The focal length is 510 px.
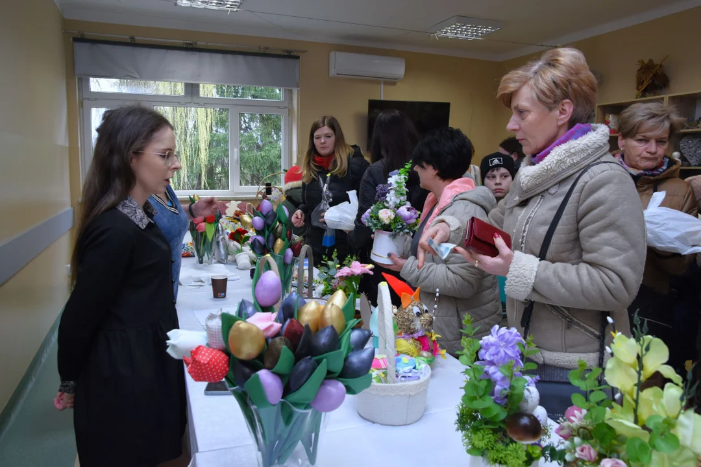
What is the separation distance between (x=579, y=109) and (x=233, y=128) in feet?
18.3

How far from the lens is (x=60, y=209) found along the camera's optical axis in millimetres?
4965

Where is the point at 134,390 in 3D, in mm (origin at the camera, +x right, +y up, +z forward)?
(-592, -429, 1383)

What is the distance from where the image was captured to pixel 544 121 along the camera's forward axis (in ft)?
4.41

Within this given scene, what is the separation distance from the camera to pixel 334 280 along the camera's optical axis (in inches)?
76.3

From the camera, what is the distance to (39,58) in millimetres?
4059

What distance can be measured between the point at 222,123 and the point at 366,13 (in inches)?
88.1

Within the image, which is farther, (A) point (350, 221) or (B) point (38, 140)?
(B) point (38, 140)

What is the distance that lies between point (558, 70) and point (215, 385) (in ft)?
4.05

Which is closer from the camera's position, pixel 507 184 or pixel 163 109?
pixel 507 184

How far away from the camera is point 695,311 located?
2.43 metres

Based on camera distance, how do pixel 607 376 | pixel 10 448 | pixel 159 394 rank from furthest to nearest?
pixel 10 448 → pixel 159 394 → pixel 607 376

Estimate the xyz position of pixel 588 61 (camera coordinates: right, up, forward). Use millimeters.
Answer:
(2821, 2036, 5992)

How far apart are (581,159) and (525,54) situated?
651cm

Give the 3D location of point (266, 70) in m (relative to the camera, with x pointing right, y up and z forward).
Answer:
(-1.03, 2.00, 6.20)

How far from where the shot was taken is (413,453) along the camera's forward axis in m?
1.04

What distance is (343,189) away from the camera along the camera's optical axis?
3213 millimetres

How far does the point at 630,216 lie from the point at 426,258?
0.80 metres

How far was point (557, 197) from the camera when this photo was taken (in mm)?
1291

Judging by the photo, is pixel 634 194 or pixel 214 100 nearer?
pixel 634 194

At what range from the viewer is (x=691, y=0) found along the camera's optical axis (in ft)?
15.8

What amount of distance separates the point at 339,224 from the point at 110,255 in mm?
1384

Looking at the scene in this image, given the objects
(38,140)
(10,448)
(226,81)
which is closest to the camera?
(10,448)
